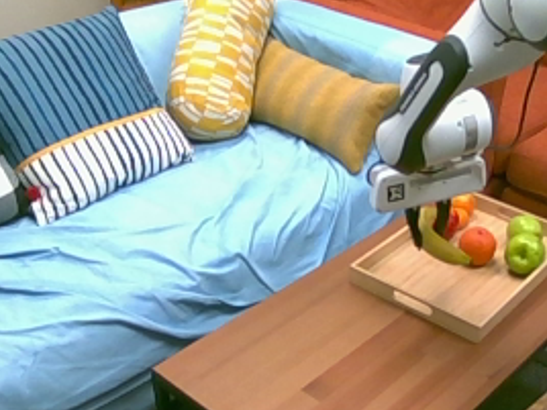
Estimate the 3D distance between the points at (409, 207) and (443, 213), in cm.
6.9
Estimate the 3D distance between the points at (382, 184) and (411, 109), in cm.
23.2
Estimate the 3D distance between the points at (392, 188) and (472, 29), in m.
0.379
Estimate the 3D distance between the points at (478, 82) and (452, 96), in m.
0.038
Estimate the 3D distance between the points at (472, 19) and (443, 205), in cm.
43.6
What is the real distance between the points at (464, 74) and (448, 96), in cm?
4.1
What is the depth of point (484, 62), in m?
0.993
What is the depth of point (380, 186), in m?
1.315
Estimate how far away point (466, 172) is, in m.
1.347
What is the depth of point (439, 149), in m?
1.153
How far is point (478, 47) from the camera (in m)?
0.988
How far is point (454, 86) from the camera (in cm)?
102.3
